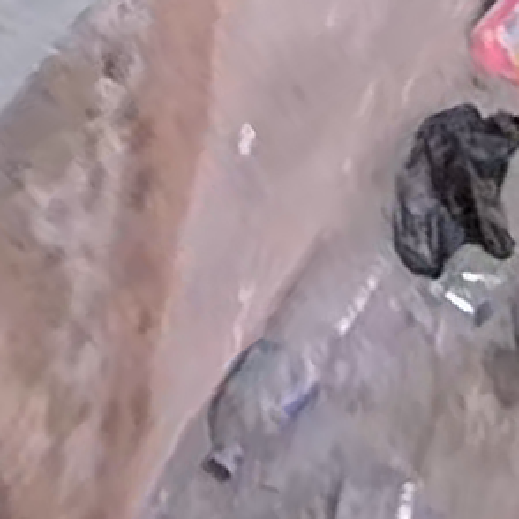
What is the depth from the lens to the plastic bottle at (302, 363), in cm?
143.5
